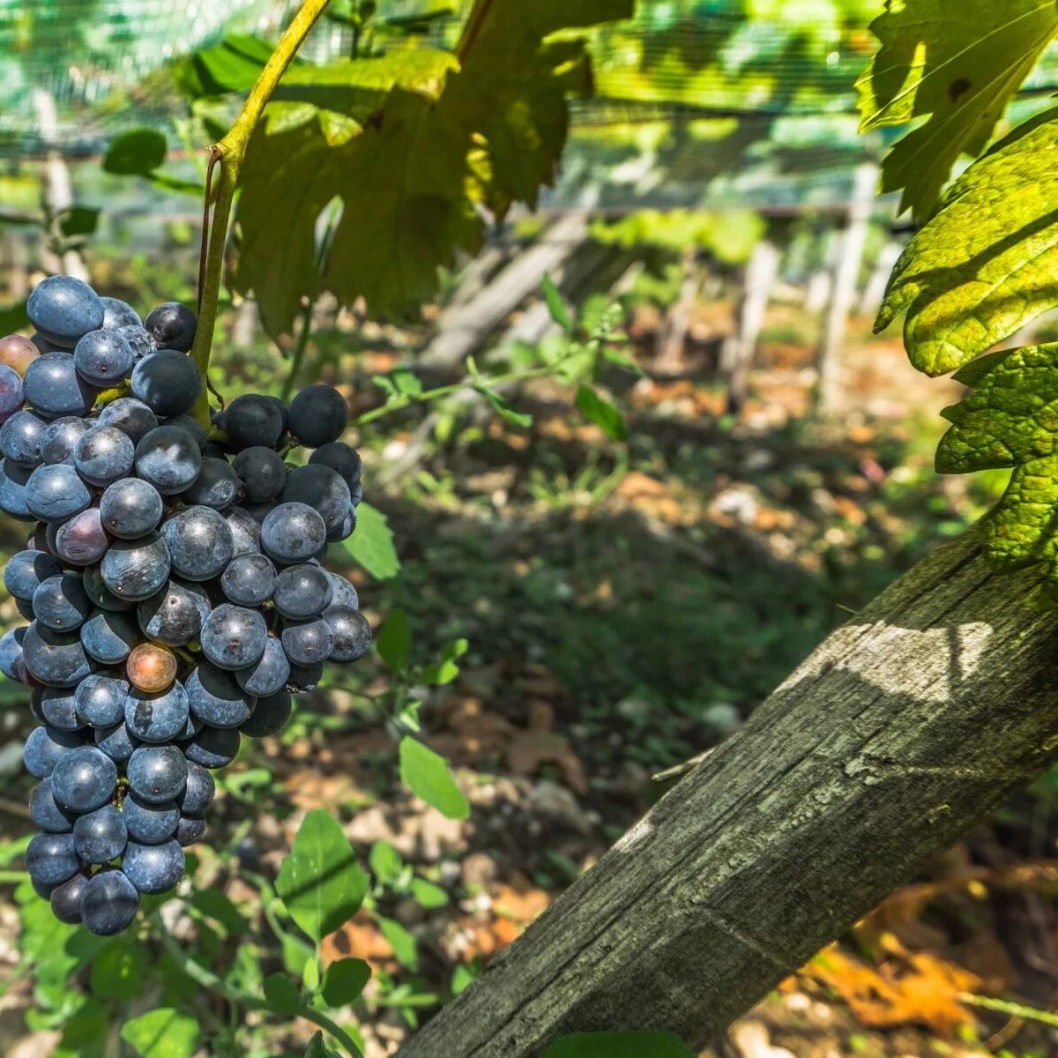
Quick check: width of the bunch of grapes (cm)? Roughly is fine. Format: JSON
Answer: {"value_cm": 10}
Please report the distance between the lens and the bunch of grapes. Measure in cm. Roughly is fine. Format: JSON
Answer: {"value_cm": 26}
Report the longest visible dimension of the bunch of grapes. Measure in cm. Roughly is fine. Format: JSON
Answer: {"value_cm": 17}
